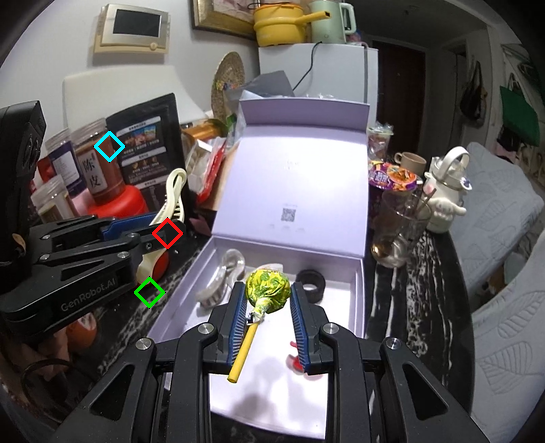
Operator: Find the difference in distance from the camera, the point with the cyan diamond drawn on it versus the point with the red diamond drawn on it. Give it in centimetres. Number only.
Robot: 6.8
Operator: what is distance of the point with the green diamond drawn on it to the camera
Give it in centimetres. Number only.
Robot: 29.8
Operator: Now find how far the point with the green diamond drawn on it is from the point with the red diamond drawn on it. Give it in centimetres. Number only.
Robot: 22.5
